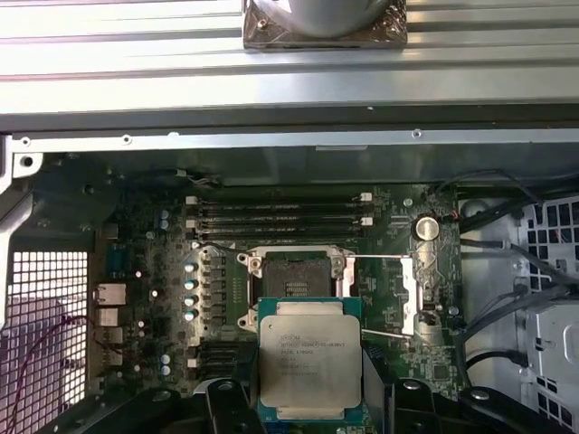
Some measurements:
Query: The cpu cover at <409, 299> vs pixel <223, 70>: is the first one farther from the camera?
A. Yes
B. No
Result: B.
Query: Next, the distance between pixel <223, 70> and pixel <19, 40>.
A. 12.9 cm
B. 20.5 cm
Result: B.
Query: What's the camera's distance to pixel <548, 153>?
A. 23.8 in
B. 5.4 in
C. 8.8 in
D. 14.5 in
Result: C.
